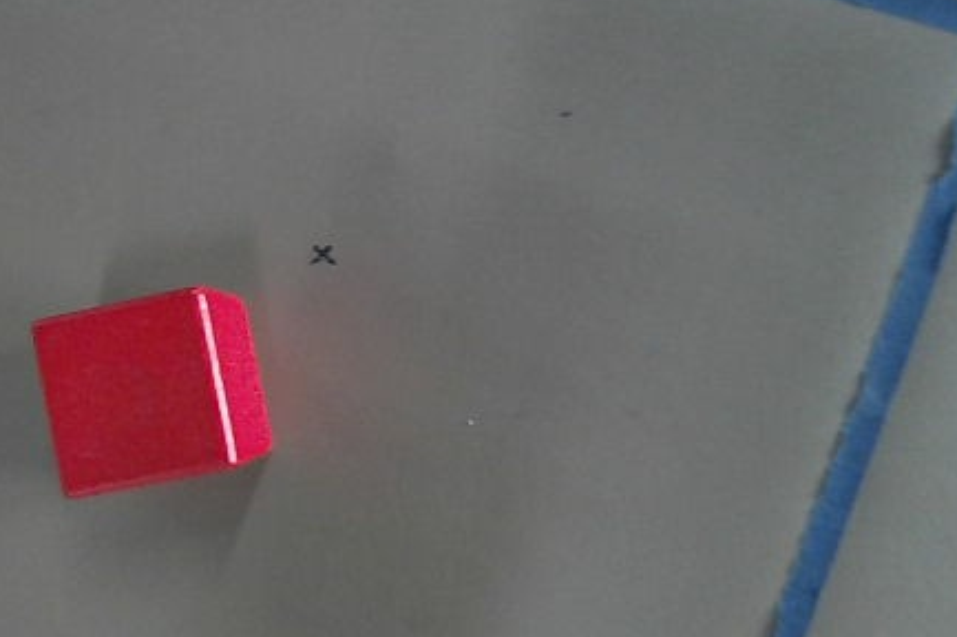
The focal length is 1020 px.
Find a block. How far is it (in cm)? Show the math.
Pixel: (153, 397)
Opposite edges: (46, 410), (256, 368)
Size in pixels = √((256 − 46)² + (410 − 368)²) = 214 px
Real size ≈ 6.2 cm
Depth = focal length × real size / size in pixels = 1020 × 6.2 / 214 = 29.6 cm
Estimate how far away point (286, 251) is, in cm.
31.6
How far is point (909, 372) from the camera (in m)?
0.290
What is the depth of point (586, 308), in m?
0.303
